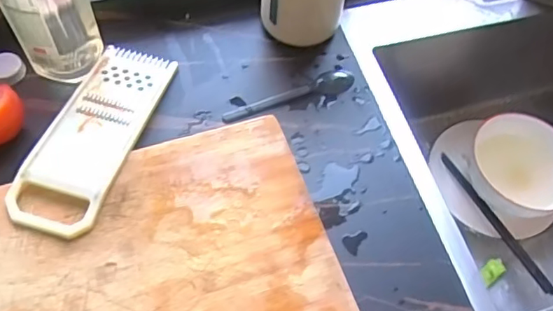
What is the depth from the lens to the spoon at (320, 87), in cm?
63.1
